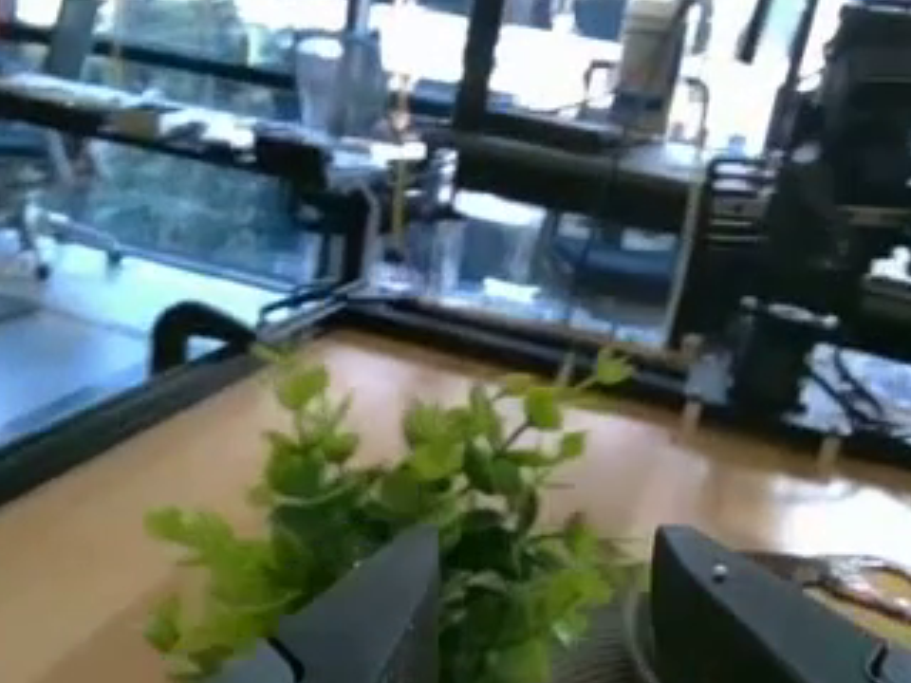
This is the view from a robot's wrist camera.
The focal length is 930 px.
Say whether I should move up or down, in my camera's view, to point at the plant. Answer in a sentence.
In the wrist camera frame, the gripper points at the plant by going down.

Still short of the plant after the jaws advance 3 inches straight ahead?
yes

